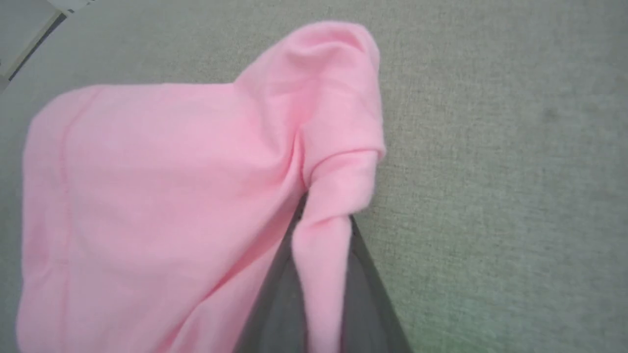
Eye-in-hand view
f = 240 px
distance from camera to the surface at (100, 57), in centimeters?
It's roughly 25.3 centimeters from the lens.
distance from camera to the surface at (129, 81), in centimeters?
It's roughly 21.5 centimeters from the lens.
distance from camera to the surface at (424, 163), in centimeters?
It's roughly 12.1 centimeters from the lens.
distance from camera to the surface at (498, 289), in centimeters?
It's roughly 9.5 centimeters from the lens.
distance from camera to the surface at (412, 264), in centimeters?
It's roughly 10.7 centimeters from the lens.
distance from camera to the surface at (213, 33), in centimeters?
It's roughly 21.4 centimeters from the lens.
